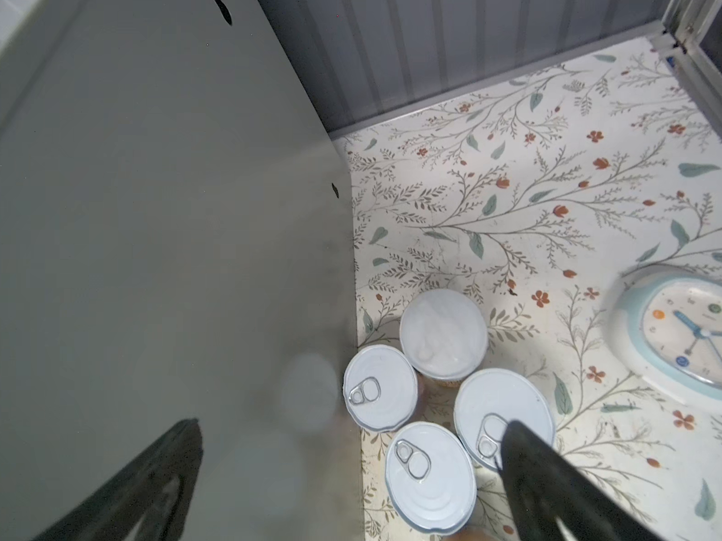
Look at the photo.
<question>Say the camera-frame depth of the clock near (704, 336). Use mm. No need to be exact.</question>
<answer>About 257 mm.</answer>
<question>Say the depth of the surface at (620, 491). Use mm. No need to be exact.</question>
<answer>About 265 mm.</answer>
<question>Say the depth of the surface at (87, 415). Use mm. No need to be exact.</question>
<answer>About 103 mm.</answer>
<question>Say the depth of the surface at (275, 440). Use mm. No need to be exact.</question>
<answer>About 203 mm.</answer>
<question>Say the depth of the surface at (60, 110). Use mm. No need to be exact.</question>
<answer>About 109 mm.</answer>
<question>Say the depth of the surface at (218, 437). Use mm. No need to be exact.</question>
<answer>About 157 mm.</answer>
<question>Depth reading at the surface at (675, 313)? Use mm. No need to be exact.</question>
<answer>The camera is 273 mm from the surface at (675, 313).</answer>
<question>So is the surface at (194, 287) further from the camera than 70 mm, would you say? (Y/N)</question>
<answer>Y</answer>
